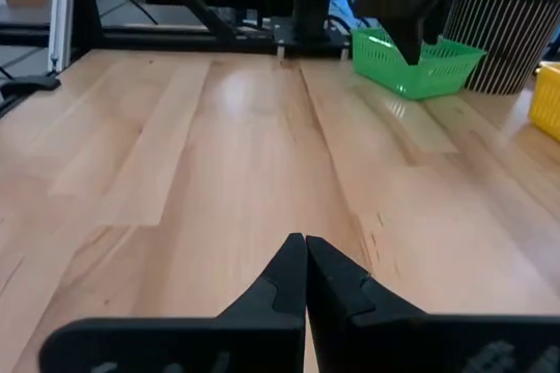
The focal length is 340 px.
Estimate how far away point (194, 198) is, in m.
0.258
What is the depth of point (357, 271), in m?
0.079
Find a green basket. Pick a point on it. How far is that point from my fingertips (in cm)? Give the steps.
Where the fingertips would meet: at (308, 246), depth ≈ 10.9 cm
Green basket: at (435, 78), depth ≈ 42.9 cm
Ahead = object depth - fingertip depth = 42.9 - 10.9 = 32.0 cm
Right of the fingertips ≈ 19.3 cm
Down from the fingertips ≈ -16.0 cm
Straight-line distance = √(ahead² + right² + down²) = √(32.0² + 19.3² + (-16.0)²) = 40.7 cm
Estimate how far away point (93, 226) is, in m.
0.229
